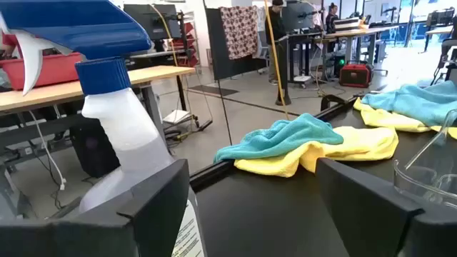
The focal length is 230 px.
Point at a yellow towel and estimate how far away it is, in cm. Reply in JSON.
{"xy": [368, 145], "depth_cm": 44.1}
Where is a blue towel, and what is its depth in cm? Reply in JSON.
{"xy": [265, 143], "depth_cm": 45.5}
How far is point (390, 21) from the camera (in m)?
4.461
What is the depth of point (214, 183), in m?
0.442
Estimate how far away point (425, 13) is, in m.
4.183
